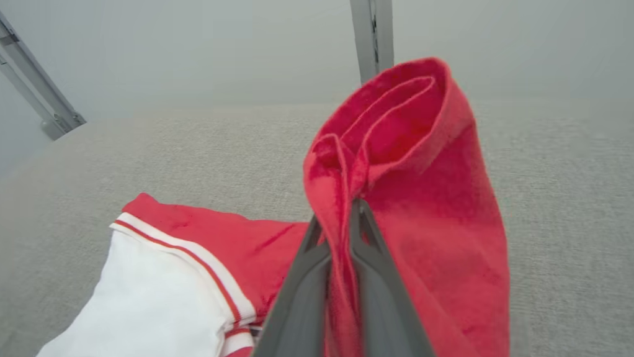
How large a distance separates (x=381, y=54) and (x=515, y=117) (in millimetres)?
379

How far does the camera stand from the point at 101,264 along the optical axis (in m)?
0.276

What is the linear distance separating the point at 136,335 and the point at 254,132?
0.251m

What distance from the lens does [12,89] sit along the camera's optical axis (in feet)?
3.030

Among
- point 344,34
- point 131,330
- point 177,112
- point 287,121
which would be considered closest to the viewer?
point 131,330

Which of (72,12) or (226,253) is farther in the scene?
(72,12)

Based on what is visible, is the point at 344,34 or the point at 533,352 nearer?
the point at 533,352

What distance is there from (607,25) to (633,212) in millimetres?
472

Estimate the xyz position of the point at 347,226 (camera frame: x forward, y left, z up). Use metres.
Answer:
(0.091, -0.009, -0.014)

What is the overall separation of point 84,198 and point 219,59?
0.496 meters

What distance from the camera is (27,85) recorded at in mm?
943

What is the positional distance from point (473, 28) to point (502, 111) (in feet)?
1.012

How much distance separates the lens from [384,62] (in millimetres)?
641

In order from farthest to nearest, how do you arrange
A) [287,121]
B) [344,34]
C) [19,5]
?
[19,5] → [344,34] → [287,121]

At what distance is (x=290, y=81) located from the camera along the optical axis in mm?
734

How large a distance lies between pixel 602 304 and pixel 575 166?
12.5cm

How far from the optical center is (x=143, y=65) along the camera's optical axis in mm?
829

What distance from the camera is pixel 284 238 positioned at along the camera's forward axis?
0.232 m

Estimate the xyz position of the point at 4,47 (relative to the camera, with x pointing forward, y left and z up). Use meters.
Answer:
(0.878, 0.898, 0.376)

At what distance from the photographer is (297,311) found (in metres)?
0.065

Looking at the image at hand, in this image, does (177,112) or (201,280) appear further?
(177,112)

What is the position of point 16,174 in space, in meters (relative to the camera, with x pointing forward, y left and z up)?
(0.469, 0.455, 0.006)

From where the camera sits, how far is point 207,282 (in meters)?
0.209
